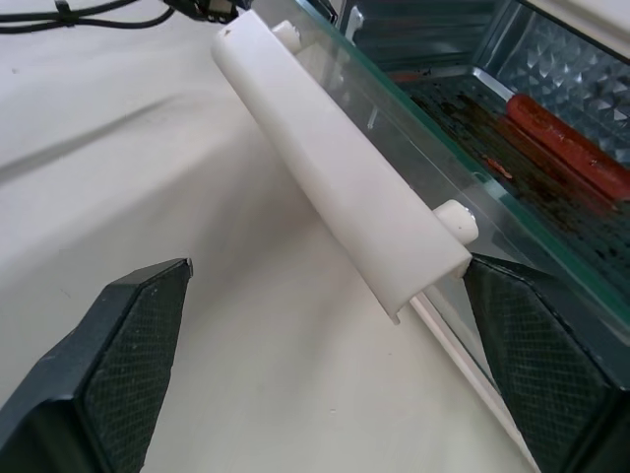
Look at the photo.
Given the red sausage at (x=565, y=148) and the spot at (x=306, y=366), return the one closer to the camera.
spot at (x=306, y=366)
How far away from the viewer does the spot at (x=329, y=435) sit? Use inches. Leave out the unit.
7.5
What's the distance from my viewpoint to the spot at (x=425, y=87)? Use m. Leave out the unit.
0.323
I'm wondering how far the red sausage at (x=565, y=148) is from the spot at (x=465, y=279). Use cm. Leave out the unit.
25.7
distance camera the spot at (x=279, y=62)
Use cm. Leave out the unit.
12.3
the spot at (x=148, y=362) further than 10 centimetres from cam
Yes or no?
No.
